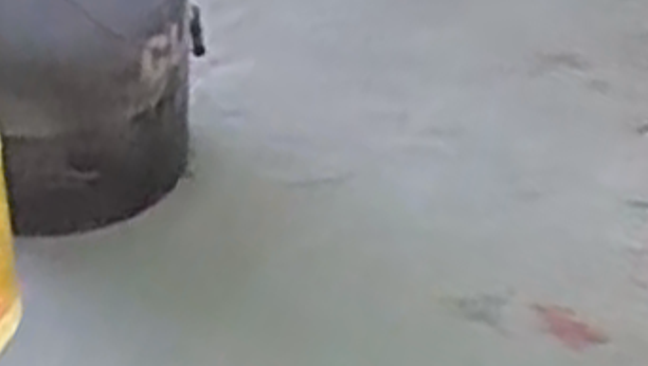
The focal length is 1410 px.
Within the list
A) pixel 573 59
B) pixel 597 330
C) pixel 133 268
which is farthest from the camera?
pixel 573 59

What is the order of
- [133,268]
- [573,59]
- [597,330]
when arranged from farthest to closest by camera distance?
1. [573,59]
2. [133,268]
3. [597,330]

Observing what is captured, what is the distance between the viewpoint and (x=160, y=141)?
146.0 centimetres

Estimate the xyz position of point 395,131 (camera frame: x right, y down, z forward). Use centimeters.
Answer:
(7.6, -5.5, 151.8)

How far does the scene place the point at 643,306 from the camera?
4.244 ft

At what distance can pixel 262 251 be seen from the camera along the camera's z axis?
140.0 cm

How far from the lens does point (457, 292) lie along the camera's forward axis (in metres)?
1.332

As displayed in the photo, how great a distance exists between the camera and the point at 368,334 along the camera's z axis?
4.265 ft

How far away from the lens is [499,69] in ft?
5.298

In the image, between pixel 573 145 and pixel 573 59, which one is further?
pixel 573 59

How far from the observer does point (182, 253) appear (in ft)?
4.616

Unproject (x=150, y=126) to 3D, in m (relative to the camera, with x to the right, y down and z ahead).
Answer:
(-0.170, -0.057, 1.419)

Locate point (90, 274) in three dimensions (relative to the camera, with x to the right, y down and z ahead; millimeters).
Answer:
(-220, 85, 1377)

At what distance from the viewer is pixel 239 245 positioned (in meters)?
1.407

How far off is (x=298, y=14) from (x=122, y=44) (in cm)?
51.5

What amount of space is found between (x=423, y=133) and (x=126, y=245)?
336 mm

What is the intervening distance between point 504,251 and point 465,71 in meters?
0.301

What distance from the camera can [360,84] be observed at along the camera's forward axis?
1615 millimetres

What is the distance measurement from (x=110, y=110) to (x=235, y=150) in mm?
189

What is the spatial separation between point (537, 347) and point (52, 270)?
45.6cm

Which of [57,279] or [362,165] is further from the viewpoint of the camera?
[362,165]

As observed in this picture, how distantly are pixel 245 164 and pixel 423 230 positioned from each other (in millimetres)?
219
